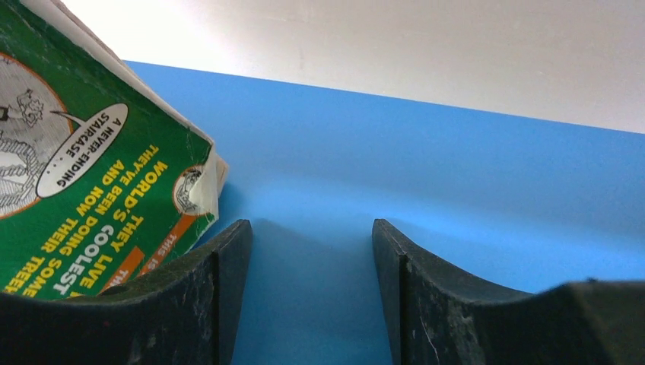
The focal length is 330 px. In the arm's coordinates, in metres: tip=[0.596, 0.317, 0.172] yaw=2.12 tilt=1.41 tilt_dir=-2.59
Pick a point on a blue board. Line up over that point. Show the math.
Blue board: pixel (511, 192)
Where the gripper would land: (310, 228)
Gap right in the image ≈ 0.096 m
Gap up in the image ≈ 0.015 m
Image right, in the arm's axes = (cos(yaw), sin(yaw)) = (cos(2.12), sin(2.12)) = (-0.522, 0.853)
Image up, in the arm's axes = (-sin(yaw), cos(yaw)) = (-0.853, -0.522)
Move = gap right * image right + gap up * image up = 0.096 * (-0.522, 0.853) + 0.015 * (-0.853, -0.522) = (-0.063, 0.074) m
New position = tip + move = (0.596, 0.317) + (-0.063, 0.074) = (0.533, 0.391) m
Distance to move = sqrt((-0.063)^2 + 0.074^2) = 0.097 m
Lined up already (within 0.02 m)? 0.097 >= 0.02, so no
